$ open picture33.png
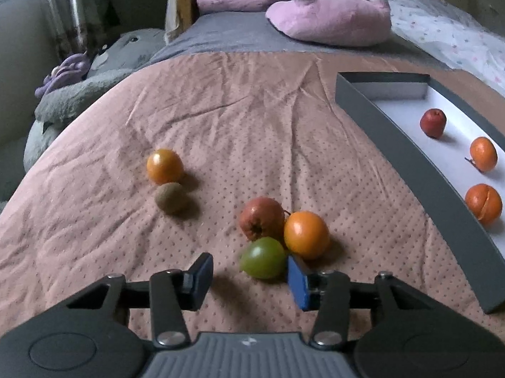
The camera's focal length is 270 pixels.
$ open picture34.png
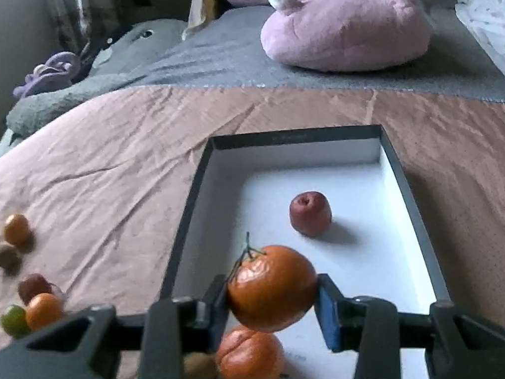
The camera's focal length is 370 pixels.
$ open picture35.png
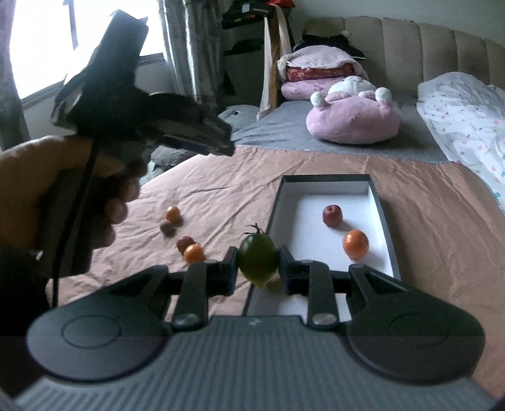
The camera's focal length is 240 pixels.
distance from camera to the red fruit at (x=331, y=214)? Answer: Roughly 36.5 centimeters.
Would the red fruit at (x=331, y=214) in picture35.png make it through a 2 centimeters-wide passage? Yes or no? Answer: No.
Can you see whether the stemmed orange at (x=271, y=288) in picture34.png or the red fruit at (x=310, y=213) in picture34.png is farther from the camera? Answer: The red fruit.
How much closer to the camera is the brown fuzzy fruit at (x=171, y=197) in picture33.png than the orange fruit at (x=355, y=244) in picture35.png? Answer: 9.3 centimeters.
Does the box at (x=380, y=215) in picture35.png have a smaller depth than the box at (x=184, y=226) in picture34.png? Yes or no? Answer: No.
